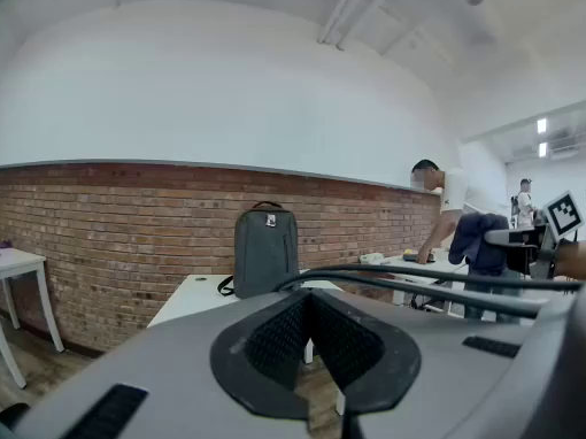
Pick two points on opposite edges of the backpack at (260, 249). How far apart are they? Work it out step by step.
Actual size ≈ 27.2 cm
Endpoints: (234, 249), (297, 249)
Size in the image = 297 - 234 = 63 px
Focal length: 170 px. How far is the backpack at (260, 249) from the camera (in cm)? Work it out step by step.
Depth = focal length · actual size / size in the image = 170 · 27.2 / 63 = 73.4 cm
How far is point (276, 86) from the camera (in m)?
1.026
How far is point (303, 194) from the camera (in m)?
1.223
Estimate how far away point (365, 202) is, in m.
1.413
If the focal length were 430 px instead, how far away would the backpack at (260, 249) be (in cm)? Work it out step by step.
Depth = focal length · actual size / size in the image = 430 · 27.2 / 63 = 185.7 cm
